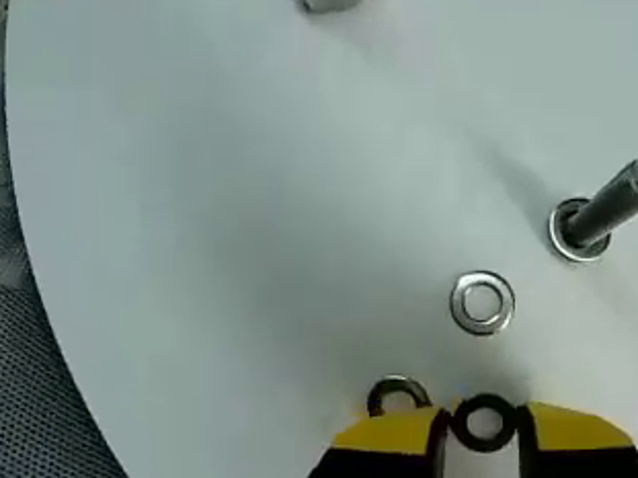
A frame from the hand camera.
Camera distance of the spot at pixel <261, 35>? -> Approximately 16.7 cm.
From where this photo was taken, how far away is the silver washer @ <481, 304>? -> Approximately 12.2 cm.
Can you estimate how far the spot at pixel <612, 308> is from the silver washer @ <481, 304>? -> roughly 4.1 cm
What depth does the camera see the spot at pixel <321, 431> at? -> The camera is 13.2 cm from the spot at pixel <321, 431>.
What's the camera's distance to the small stud @ <610, 210>? -> 7.7 cm, roughly.
Determine the distance from the small stud @ <610, 210> to the small dark washer @ <485, 423>. -> About 7.5 cm apart.
Is the small dark washer @ <485, 423> farther from the camera than the spot at pixel <579, 427>, or is it the other way around? -> The small dark washer @ <485, 423> is the more distant one.
does the spot at pixel <384, 444> exceed 4.1 cm in distance from the camera -> yes
